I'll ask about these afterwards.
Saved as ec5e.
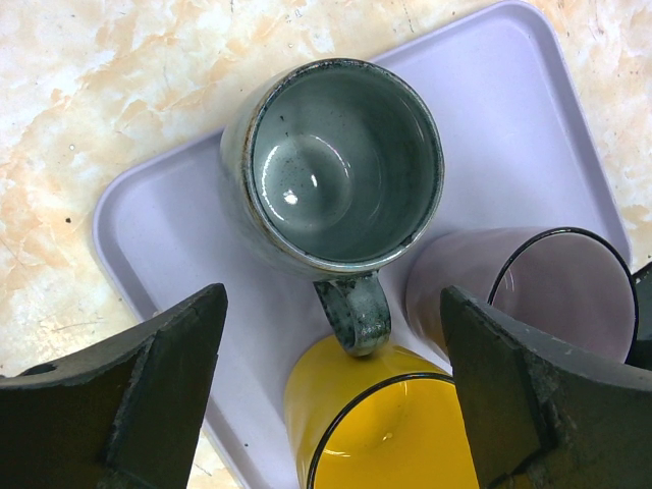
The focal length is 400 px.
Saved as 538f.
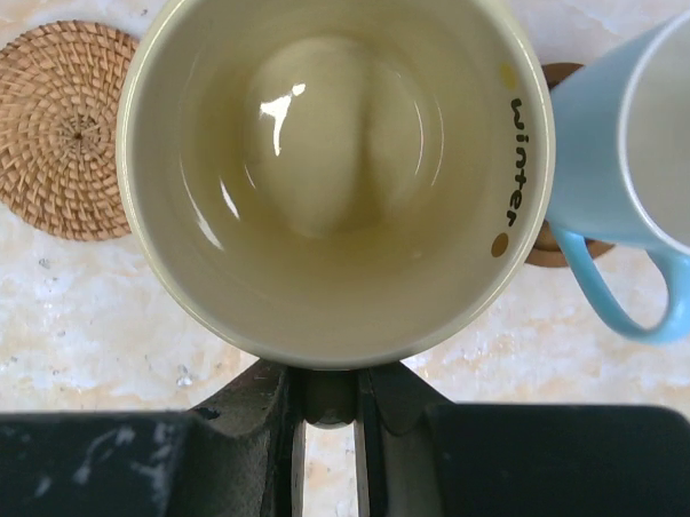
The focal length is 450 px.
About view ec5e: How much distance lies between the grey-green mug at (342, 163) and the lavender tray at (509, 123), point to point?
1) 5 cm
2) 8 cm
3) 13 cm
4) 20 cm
3
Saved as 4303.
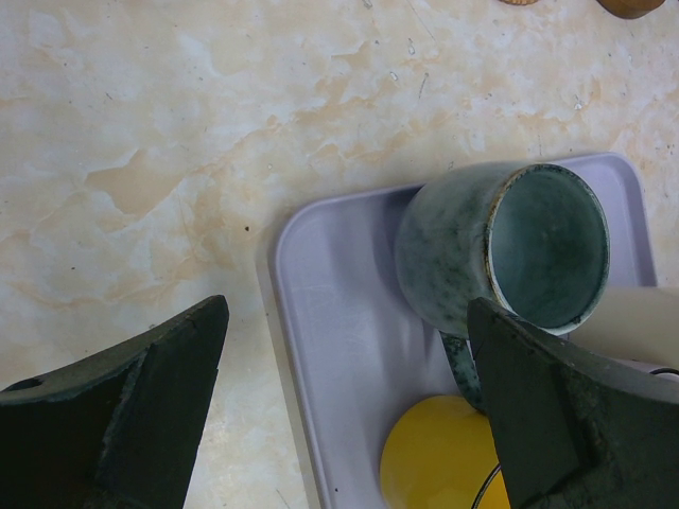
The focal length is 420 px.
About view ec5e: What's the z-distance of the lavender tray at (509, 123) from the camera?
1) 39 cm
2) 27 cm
2
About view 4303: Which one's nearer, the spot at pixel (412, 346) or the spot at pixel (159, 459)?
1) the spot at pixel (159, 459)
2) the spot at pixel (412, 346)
1
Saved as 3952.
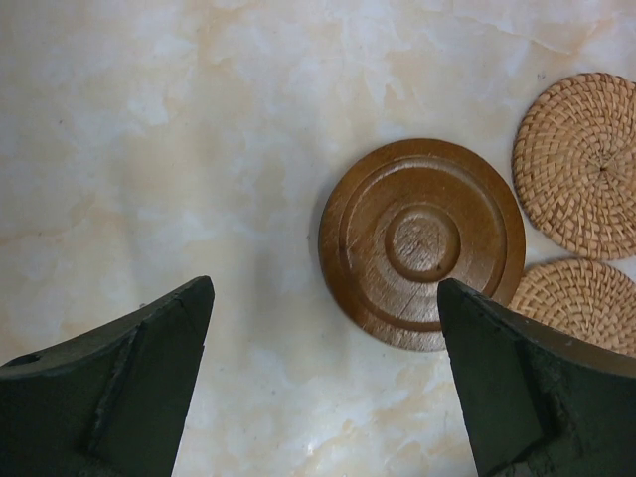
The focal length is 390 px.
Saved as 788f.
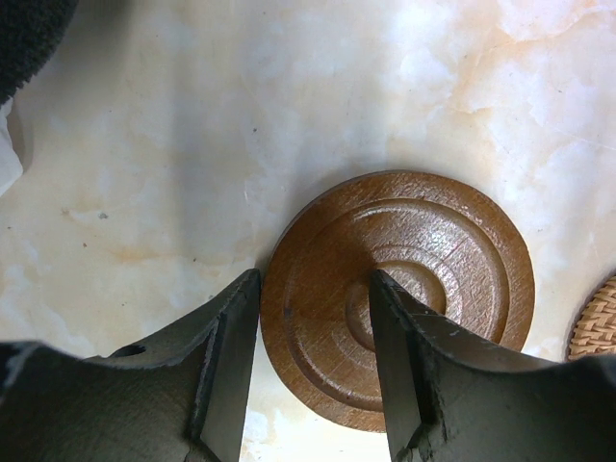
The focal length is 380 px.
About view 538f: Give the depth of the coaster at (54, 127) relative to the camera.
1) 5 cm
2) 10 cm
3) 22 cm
3
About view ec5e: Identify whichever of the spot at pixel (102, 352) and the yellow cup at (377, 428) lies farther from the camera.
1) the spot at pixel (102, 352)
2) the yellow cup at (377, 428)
2
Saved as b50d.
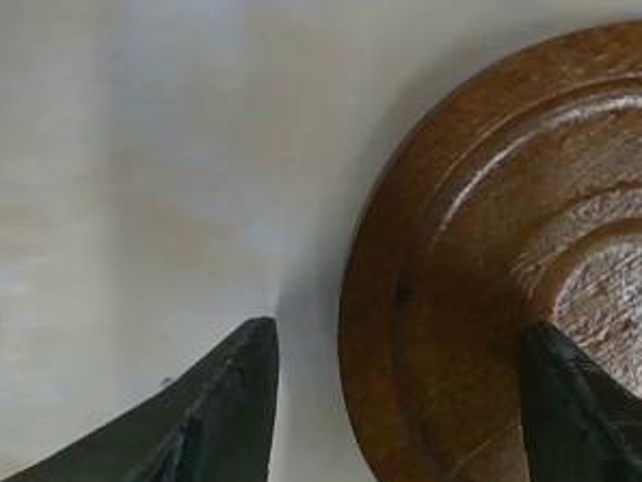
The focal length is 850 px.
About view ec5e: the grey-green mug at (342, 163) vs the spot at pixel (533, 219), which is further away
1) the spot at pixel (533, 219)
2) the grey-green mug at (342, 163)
1
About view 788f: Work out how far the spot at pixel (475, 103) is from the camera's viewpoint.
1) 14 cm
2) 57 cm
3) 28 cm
1
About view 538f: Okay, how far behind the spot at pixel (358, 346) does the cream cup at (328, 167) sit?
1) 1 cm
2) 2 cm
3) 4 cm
3
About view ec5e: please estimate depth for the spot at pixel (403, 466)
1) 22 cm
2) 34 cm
1
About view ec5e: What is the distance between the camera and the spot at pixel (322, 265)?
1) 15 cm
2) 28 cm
1
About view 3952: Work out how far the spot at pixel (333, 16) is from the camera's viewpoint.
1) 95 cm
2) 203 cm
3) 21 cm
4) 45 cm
3
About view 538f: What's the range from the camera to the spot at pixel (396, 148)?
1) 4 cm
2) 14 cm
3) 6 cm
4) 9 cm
2
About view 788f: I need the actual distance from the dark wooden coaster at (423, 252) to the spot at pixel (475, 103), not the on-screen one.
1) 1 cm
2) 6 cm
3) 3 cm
2
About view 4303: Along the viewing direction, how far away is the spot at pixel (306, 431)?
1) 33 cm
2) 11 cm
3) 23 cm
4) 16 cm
3
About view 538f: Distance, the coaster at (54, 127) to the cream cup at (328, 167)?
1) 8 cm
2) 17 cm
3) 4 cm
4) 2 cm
2
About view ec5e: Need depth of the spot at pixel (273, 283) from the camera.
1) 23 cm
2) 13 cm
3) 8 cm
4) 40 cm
1
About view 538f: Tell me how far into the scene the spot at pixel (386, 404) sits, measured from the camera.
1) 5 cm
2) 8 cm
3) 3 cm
2
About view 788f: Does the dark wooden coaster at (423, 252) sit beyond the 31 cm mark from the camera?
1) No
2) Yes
1
